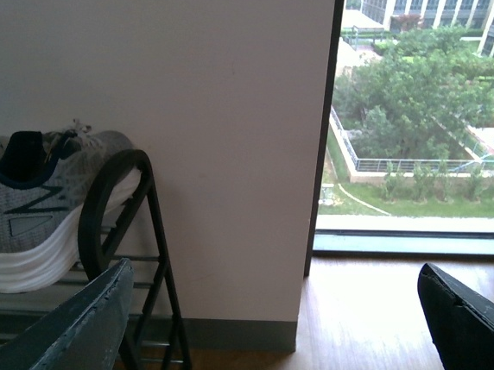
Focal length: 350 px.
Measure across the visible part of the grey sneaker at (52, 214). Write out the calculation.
Real size: about 15.4 cm
Opposite edges: (52, 133), (52, 283)
Size in the image = 283 - 133 = 150 px
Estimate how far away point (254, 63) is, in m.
0.448
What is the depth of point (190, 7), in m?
0.414
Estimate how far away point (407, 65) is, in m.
0.805
